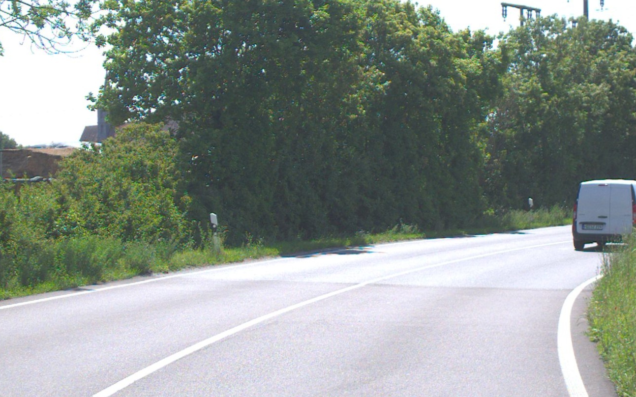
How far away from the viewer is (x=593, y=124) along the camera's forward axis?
228 feet

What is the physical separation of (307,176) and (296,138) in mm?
1047

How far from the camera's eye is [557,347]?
17.2 meters

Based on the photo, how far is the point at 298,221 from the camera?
44254 mm

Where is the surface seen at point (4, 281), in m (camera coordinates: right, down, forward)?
(-4.45, 1.18, 23.84)

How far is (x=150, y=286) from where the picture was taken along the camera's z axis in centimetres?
2590

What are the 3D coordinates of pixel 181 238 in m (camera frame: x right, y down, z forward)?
(-2.51, 0.72, 30.97)

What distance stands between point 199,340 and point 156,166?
1964cm

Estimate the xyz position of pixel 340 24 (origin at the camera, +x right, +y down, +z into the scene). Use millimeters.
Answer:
(556, -4313, 42233)

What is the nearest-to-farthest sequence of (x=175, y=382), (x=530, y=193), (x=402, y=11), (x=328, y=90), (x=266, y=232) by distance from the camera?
(x=175, y=382) → (x=266, y=232) → (x=328, y=90) → (x=402, y=11) → (x=530, y=193)

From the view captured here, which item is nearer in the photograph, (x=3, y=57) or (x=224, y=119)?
(x=3, y=57)

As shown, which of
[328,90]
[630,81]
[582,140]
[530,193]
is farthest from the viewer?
[630,81]

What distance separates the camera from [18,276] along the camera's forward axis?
2427 cm

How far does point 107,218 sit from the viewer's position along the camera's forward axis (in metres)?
33.1

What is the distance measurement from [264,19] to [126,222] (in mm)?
9892

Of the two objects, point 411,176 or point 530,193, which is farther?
point 530,193

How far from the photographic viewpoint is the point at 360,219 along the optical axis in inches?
1919

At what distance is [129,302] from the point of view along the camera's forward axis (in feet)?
73.4

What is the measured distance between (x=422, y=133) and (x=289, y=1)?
13285 mm

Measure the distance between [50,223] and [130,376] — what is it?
55.6 ft

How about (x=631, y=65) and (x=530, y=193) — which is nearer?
(x=530, y=193)

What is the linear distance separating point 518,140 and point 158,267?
35.9 m

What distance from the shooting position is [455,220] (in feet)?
180
